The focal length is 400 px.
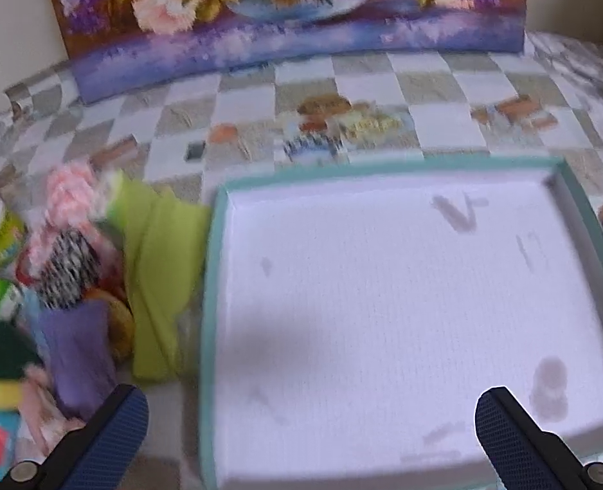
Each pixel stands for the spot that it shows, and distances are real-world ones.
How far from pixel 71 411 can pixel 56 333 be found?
58mm

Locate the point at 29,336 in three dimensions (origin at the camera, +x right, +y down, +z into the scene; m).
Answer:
(-0.247, 0.078, 0.290)

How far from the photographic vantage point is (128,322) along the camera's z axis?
25.9 centimetres

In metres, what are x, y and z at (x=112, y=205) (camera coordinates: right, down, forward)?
(-0.141, -0.031, 0.271)

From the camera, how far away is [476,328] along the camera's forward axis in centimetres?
24.6

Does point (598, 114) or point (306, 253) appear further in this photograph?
point (598, 114)

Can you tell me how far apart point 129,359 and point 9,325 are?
0.143m

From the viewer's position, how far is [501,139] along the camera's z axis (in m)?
0.341

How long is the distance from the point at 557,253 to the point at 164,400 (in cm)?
31.8

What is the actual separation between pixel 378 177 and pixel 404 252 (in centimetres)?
6.6

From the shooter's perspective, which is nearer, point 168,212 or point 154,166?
point 168,212

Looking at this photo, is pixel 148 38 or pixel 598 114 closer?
pixel 598 114

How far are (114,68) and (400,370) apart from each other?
487 mm

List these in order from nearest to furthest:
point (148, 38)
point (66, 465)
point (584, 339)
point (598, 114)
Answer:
1. point (66, 465)
2. point (584, 339)
3. point (598, 114)
4. point (148, 38)

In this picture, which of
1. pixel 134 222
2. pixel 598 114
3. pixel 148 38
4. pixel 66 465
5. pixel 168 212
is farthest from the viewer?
pixel 148 38

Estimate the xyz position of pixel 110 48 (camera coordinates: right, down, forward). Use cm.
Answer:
(-24.6, -25.8, 42.3)

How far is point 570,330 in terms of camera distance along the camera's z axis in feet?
0.764

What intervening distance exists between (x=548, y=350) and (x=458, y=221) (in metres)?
0.122

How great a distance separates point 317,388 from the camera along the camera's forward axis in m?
0.240

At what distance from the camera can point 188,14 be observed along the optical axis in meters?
0.405

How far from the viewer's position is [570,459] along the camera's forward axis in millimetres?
60

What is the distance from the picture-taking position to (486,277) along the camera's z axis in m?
0.265

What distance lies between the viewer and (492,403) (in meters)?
0.088
